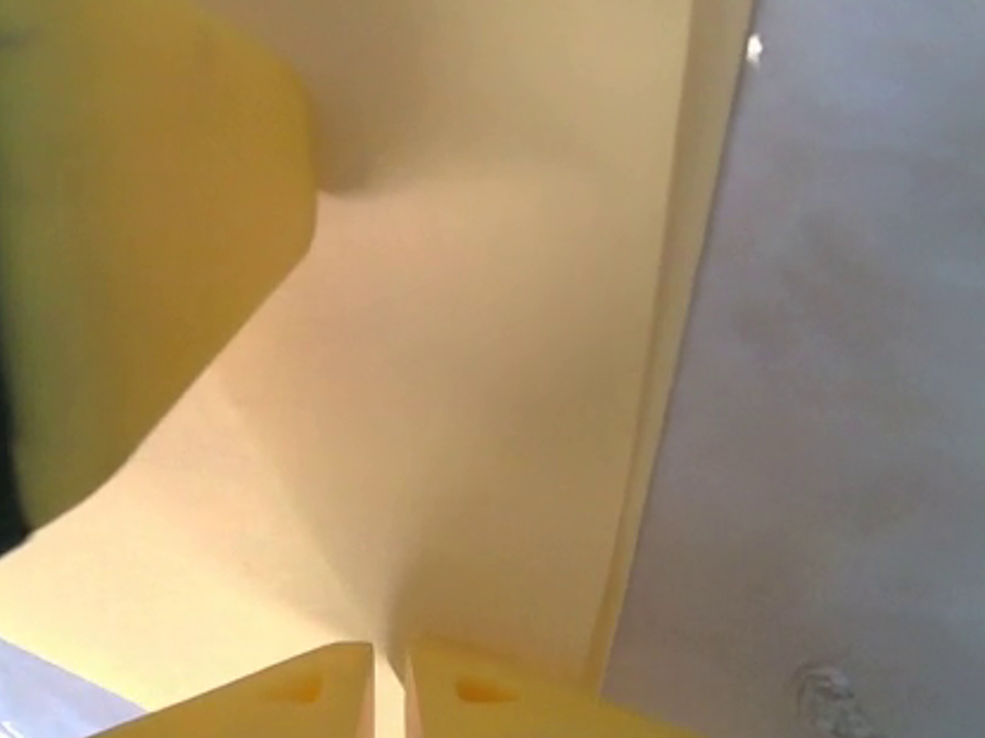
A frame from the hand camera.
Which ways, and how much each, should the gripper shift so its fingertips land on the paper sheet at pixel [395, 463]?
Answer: Right 0 mm / up 20 mm / forward 10 mm.
